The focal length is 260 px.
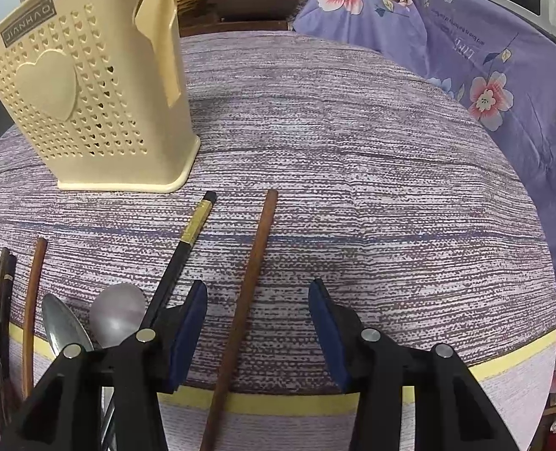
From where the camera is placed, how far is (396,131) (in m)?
0.212

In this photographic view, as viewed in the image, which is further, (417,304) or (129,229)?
(129,229)

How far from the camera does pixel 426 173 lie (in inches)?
7.22

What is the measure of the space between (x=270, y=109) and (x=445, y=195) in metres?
0.169

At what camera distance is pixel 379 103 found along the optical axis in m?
0.241

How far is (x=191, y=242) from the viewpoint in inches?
5.57

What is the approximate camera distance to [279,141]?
196mm

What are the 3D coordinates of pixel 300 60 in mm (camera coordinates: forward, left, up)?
(299, -34, 221)

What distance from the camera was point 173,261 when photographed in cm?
13.5

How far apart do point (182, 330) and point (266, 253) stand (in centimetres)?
7.3

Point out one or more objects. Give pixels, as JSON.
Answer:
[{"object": "purple floral cloth", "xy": [511, 86]}]

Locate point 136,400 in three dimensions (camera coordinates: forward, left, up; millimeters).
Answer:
(47, 34, -45)

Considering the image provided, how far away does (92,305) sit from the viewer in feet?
0.389

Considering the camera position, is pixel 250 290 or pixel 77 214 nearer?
pixel 250 290

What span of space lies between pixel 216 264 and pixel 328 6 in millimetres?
657

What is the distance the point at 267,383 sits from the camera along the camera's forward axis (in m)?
0.106

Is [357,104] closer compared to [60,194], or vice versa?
[60,194]

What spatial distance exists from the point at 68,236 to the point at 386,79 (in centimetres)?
37.6
